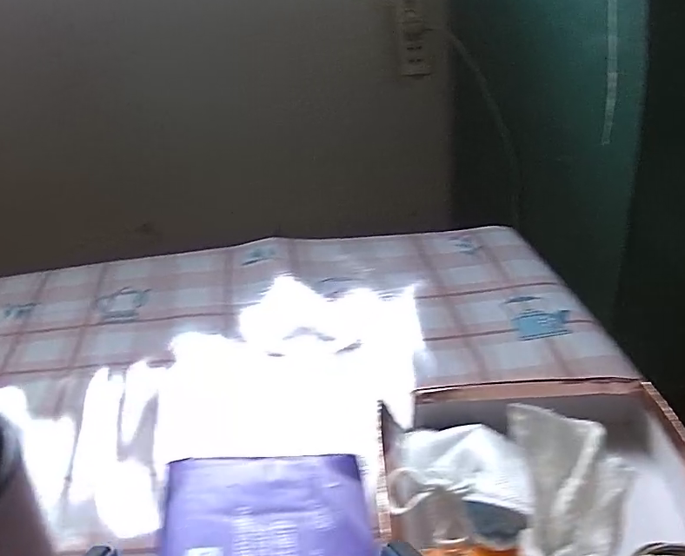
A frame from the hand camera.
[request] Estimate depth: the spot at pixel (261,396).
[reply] Approx. 447 mm.
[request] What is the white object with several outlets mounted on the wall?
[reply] It is an electrical power strip with a cord plugged into it.
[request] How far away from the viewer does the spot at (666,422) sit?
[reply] Approx. 372 mm.
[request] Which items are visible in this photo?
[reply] Table with checked cloth, purple packet, open box, white fabric items, power strip, cord
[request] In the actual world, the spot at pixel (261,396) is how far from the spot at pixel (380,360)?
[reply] Approx. 95 mm.
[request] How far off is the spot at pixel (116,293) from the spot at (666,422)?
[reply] Approx. 475 mm.
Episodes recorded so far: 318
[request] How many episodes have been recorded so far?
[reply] A total of 318 episodes have been recorded so far.
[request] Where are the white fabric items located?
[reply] The white fabric items are in the open box on the table.
